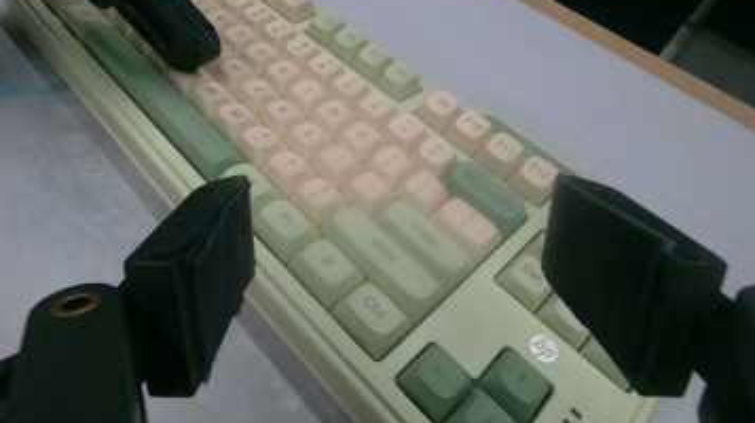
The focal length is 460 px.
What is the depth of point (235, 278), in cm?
8.8
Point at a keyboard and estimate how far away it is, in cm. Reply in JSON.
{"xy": [402, 292], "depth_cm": 16.0}
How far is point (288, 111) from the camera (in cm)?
21.2
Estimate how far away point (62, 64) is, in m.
0.230
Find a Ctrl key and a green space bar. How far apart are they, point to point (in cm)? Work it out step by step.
Ctrl key: pixel (371, 318), depth: about 15.1 cm
Green space bar: pixel (210, 153), depth: about 18.7 cm
Difference in the image plane: about 8.6 cm
Depth difference = 18.7 - 15.1 = 3.6 cm
Straight-line distance = sqrt(difference in the image plane^2 + depth difference^2) = sqrt(8.6^2 + 3.6^2) = 9.3 cm
